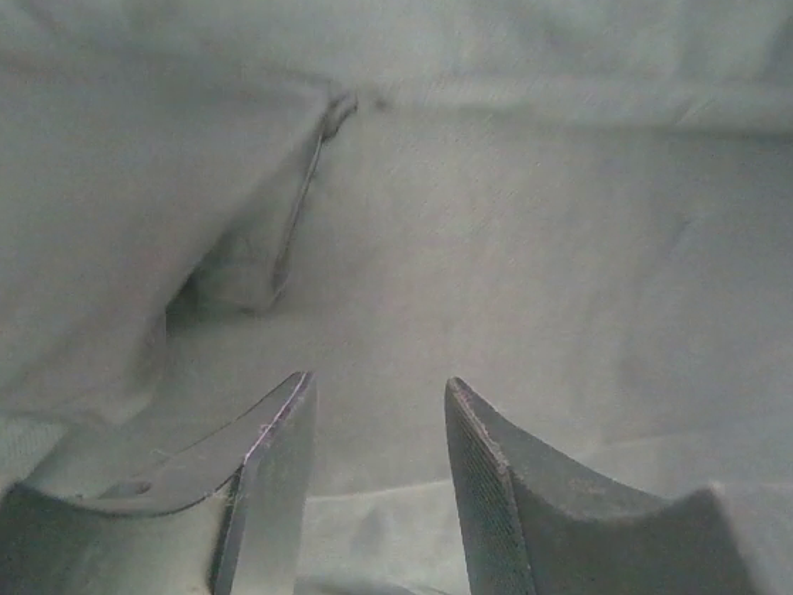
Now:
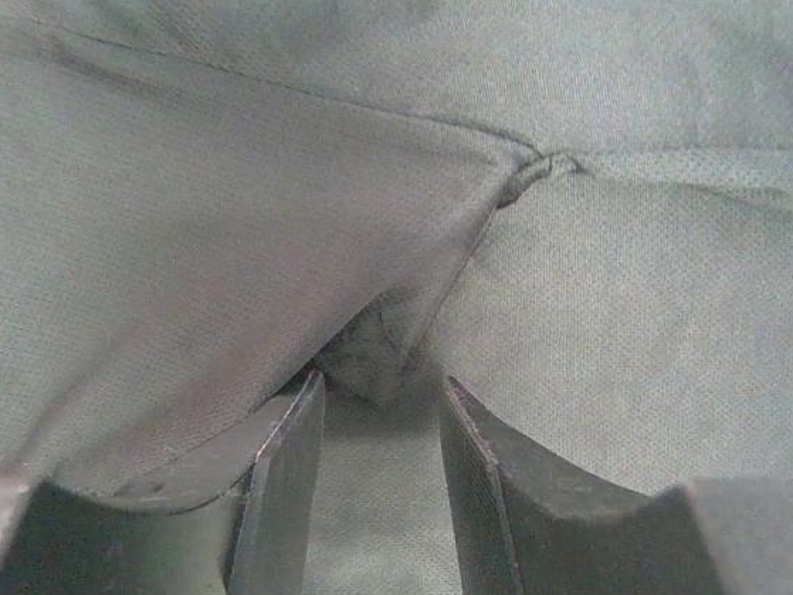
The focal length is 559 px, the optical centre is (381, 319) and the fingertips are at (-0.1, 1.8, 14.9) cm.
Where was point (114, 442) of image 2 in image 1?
[33, 368]
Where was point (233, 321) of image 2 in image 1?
[119, 256]
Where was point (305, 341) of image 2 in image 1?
[181, 265]
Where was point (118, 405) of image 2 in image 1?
[33, 337]
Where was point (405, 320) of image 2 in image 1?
[266, 240]
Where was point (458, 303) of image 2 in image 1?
[309, 221]
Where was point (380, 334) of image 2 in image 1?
[248, 255]
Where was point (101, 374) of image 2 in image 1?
[14, 313]
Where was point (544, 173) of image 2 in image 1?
[353, 107]
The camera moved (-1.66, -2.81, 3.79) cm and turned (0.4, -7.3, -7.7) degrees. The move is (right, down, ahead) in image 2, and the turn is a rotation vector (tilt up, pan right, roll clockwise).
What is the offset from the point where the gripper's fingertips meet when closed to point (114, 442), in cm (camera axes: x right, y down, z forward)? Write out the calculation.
In image 1: (33, 368)
Lens distortion: small
Without the rotation = (33, 368) rotated by (-0.4, 7.3, 7.7) degrees = (121, 329)
Parallax in y = 329 − 442 = -113 px
Pixels from centre = 329 − 319 = 10 px
Depth = (focal length × move down − pixels from centre × move ahead) / parallax = (559 × (-2.81) − 10 × 3.79) / (-113) = (-1570.79 − 37.9) / (-113) = -1608.69 / (-113) = 14.2 cm
Right of the camera = (x − centre x) × depth / focal length = (114 − 381) × 14.2 / 559 = -6.8 cm
Down from the camera = (y − centre y) × depth / focal length = (442 − 319) × 14.2 / 559 = 3.1 cm
Offset = (right, down, depth) − fingertips = (-6.8, 3.1, 14.2) − (-0.1, 1.8, 14.9) = (-6.7, 1.3, -0.7) cm
Between the fingers? no
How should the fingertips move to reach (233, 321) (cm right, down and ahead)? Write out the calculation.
In image 1: (119, 256)
Lens distortion: small
Without the rotation = (119, 256) rotated by (-0.4, 7.3, 7.7) degrees = (211, 235)
Parallax in y = 235 − 321 = -86 px
Pixels from centre = 235 − 319 = -84 px
Depth = (focal length × move down − pixels from centre × move ahead) / parallax = (559 × (-2.81) − (-84) × 3.79) / (-86) = (-1570.79 − (-318.36)) / (-86) = -1252.43 / (-86) = 14.6 cm
Right of the camera = (x − centre x) × depth / focal length = (233 − 381) × 14.6 / 559 = -3.9 cm
Down from the camera = (y − centre y) × depth / focal length = (321 − 319) × 14.6 / 559 = 0.1 cm
Offset = (right, down, depth) − fingertips = (-3.9, 0.1, 14.6) − (-0.1, 1.8, 14.9) = (-3.8, -1.7, -0.3) cm
Between the fingers? maybe
